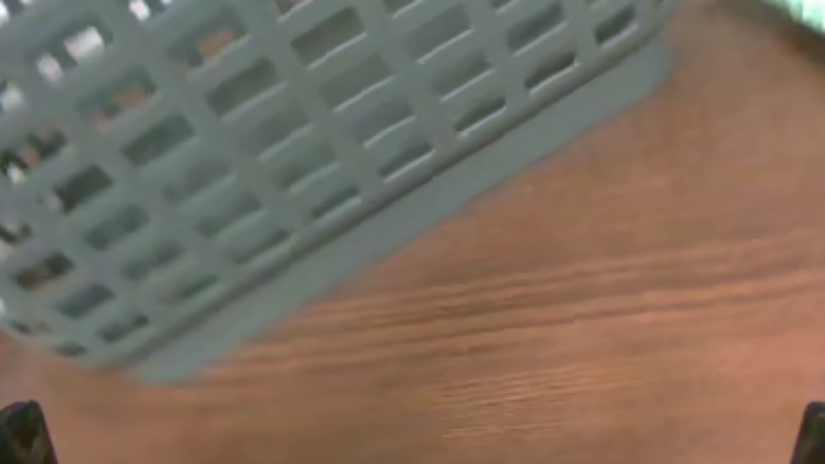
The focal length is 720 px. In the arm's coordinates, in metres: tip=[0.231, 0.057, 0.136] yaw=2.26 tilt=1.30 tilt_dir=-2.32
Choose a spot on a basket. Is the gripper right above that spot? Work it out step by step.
Basket: pixel (163, 25)
Going straight down, the gripper lands: below the image
Error right in the image ≈ -0.094 m
Error up in the image ≈ 0.162 m
Image right, in the arm's axes = (cos(yaw), sin(yaw)) = (cos(2.26), sin(2.26)) = (-0.636, 0.772)
Image up, in the arm's axes = (-sin(yaw), cos(yaw)) = (-0.772, -0.636)
Move = error right × image right + error up × image up = -0.094 × (-0.636, 0.772) + 0.162 × (-0.772, -0.636) = (-0.065, -0.176) m
Target = tip + move = (0.231, 0.057) + (-0.065, -0.176) = (0.166, -0.119) m
Distance to move = √((-0.065)² + (-0.176)²) = 0.188 m
Lined up (within 0.02 m)? 0.188 ≥ 0.02, so no
